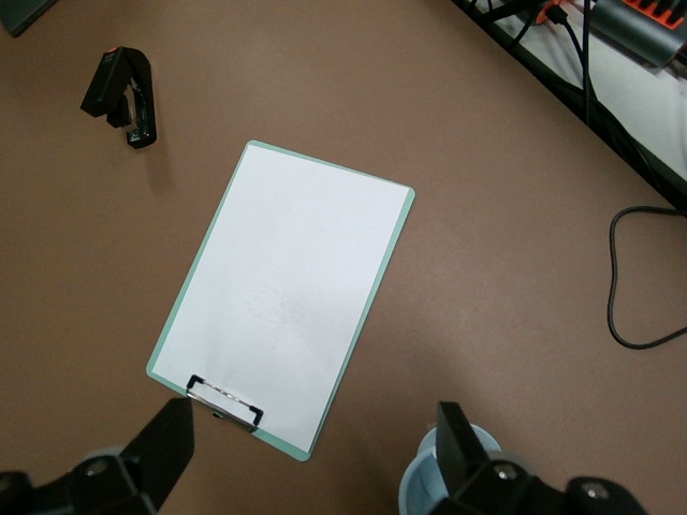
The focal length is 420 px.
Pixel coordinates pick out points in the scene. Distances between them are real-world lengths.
Tell me the distance between point 85,104 and point 393,405. Roughly is fine. I'd say 48 cm.
how far away is point 405,86 from the camera in this shot
Roughly is fine. That's 48 cm.
hey which is further back, point 192,107 or point 393,405 Point 192,107 is deeper.
Can you measure point 26,175 to point 555,222? Roughly is fine. ~71 cm
Is point 26,175 more in the foreground than point 627,190? Reply YES or NO. NO
I want to know how far point 85,104 is from the camera. Roughly is fine. It's roughly 48 cm from the lens.
Looking at this photo, what's the depth of point 555,222? Roughly is fine. The depth is 41 cm.
